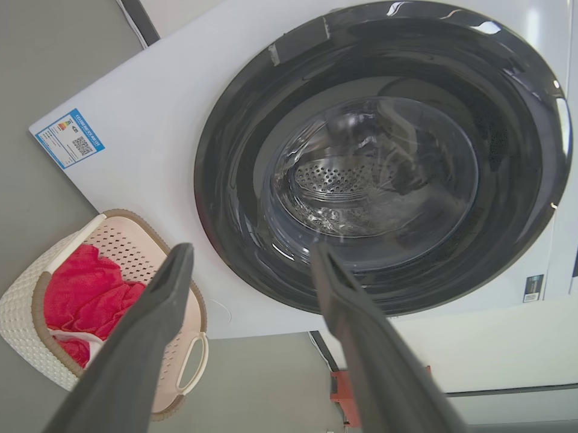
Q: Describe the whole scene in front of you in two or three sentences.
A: A white front-loading washing machine with a large, dark-rimmed round door fills much of the view, tilted in the frame. To the lower left, a light-coloured basket with perforated sides holds red or pink fabric and something white. Two blurry grey gripper fingers reach in from the bottom edge, and a grey surface is visible around the basket.
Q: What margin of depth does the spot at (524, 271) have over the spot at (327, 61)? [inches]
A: 6.5 in
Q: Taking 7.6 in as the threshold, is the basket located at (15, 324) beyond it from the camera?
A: Yep
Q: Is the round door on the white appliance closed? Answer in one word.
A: Yes
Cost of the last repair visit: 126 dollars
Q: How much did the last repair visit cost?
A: 126 dollars
